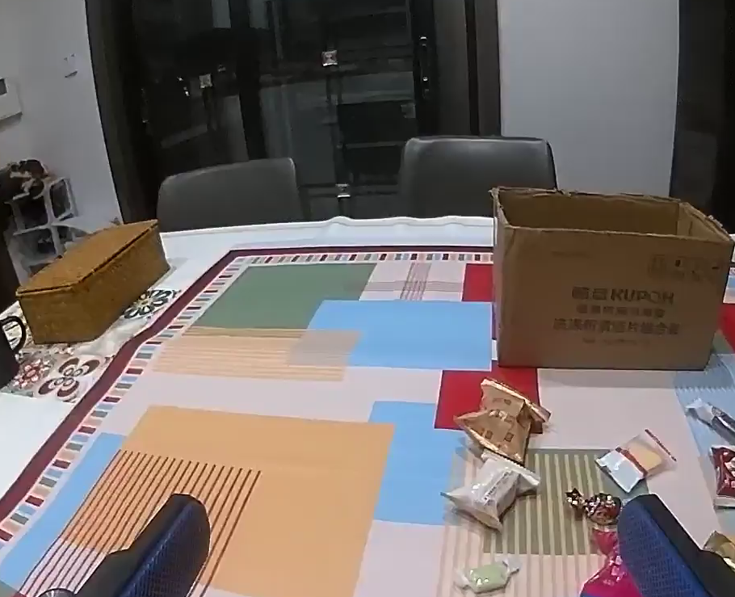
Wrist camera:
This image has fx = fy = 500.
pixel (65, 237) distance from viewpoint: 2.0 metres
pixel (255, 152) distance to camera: 1.8 metres
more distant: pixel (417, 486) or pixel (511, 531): pixel (417, 486)
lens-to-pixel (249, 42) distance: 1.7 metres
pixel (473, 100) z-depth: 1.5 metres
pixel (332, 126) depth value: 1.8 metres
